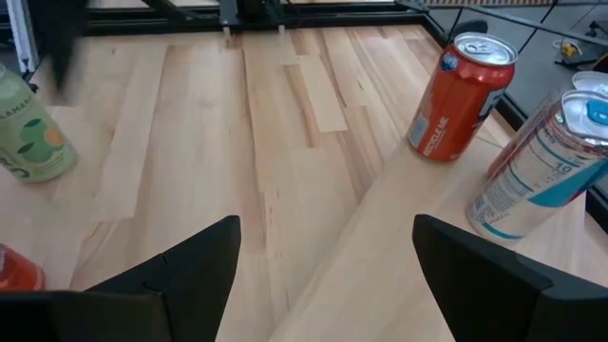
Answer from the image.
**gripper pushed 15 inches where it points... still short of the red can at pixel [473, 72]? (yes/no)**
no

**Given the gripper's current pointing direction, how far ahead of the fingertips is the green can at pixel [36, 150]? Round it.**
9 inches

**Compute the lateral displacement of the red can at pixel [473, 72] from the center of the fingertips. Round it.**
right 5 inches

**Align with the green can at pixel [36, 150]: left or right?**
left

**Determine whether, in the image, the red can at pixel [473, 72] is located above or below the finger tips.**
above

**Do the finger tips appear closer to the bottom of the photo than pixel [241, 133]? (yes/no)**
yes

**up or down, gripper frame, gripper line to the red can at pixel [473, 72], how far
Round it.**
up 2 inches

